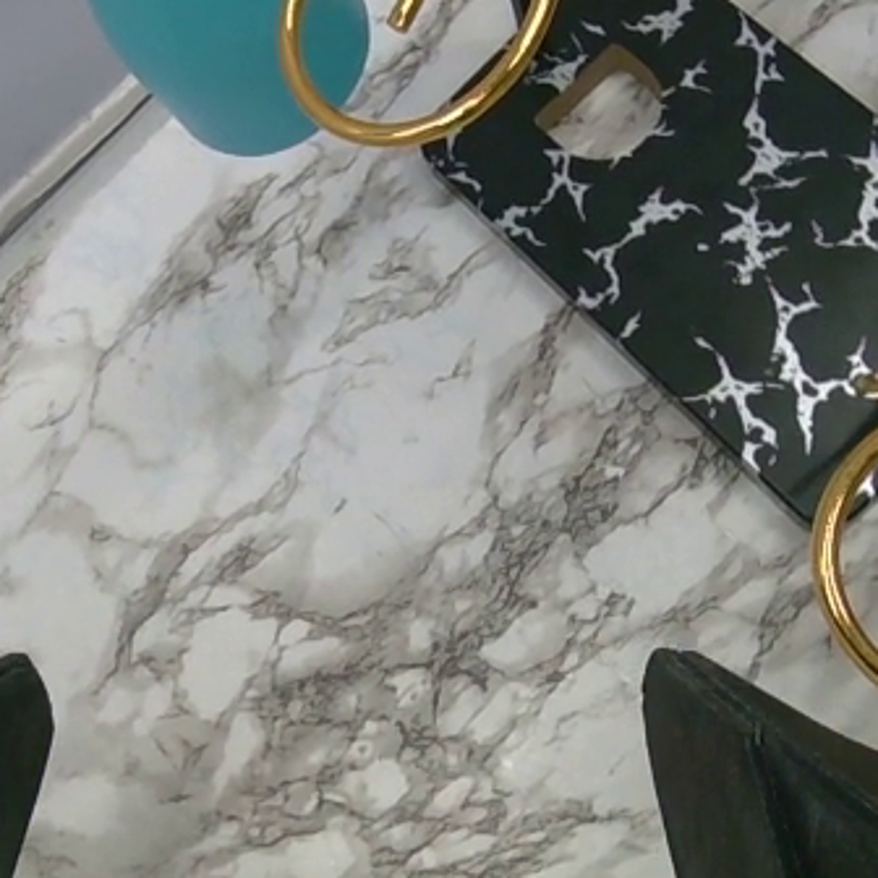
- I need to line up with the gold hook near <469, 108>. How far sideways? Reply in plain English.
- The lateral offset of the gold hook near <469, 108> from the gripper fingertips is 22 mm to the right.
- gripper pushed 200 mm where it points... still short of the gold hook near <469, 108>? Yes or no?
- No.
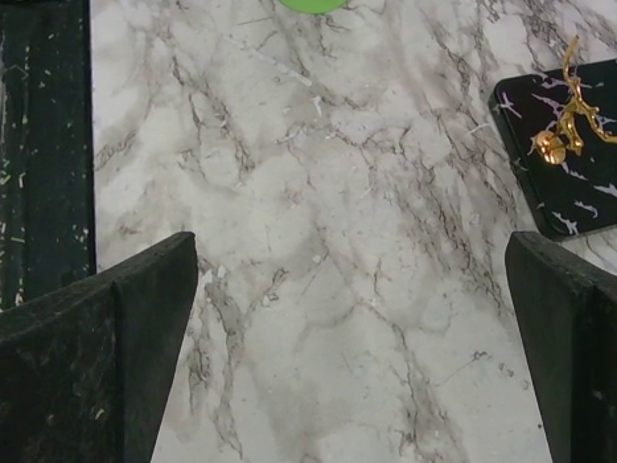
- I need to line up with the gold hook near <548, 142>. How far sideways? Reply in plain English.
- The lateral offset of the gold hook near <548, 142> from the gripper fingertips is 144 mm to the right.
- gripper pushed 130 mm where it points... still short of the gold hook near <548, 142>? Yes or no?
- Yes.
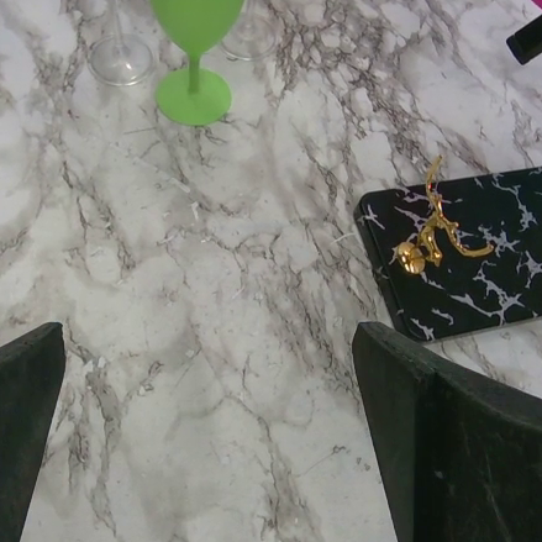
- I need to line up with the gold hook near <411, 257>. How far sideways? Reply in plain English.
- The lateral offset of the gold hook near <411, 257> from the gripper fingertips is 160 mm to the right.
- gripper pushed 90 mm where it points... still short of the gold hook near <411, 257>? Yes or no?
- Yes.
